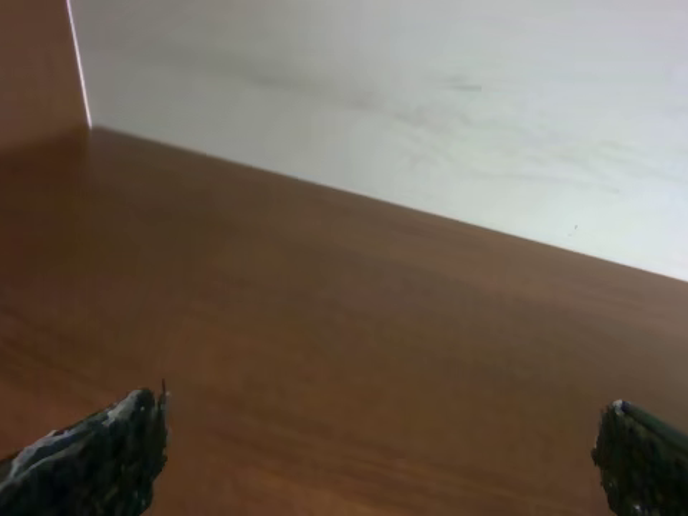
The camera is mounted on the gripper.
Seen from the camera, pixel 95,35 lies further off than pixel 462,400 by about 11.9 inches.
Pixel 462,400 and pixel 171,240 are 12.5 inches apart.
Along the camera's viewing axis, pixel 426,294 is 17.9 inches out.
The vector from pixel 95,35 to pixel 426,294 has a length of 21.9 inches.
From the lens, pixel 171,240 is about 18.8 inches away.
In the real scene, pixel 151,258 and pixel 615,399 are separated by 16.7 inches, point to point.
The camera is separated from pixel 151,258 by 17.6 inches.
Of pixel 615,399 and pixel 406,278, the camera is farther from pixel 406,278.
